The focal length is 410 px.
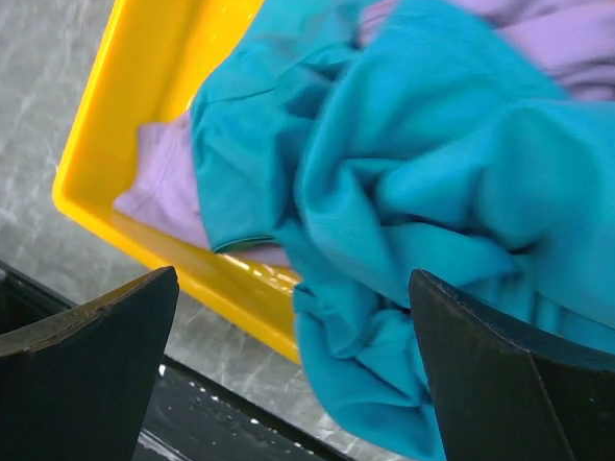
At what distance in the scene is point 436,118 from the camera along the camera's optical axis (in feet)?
0.558

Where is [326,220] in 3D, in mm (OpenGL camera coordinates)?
(7, 4, -159)

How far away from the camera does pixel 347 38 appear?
21.7 cm

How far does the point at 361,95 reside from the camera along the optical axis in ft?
0.540

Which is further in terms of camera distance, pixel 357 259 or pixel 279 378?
pixel 279 378

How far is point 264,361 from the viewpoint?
1.033 feet

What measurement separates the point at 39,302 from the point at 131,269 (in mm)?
127

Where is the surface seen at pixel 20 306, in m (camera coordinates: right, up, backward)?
(-0.298, -0.078, -0.418)

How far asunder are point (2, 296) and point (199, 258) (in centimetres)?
26.2

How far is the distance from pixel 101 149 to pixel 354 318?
259 mm

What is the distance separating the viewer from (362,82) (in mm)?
162

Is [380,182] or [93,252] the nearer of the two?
[380,182]

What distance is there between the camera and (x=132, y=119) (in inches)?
13.65

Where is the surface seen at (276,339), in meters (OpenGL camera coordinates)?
(-0.018, -0.064, -0.240)

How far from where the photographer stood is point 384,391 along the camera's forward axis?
7.99 inches

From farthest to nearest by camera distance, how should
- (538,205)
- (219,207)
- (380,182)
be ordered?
(219,207), (380,182), (538,205)

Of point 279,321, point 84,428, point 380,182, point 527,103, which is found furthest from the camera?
point 279,321

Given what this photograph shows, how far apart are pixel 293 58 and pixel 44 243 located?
0.338 metres

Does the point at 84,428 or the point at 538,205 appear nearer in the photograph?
the point at 84,428

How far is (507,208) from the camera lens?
0.526 feet

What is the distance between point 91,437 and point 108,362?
1.7 cm

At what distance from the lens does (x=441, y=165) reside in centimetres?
15.4

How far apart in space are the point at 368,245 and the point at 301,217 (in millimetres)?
34
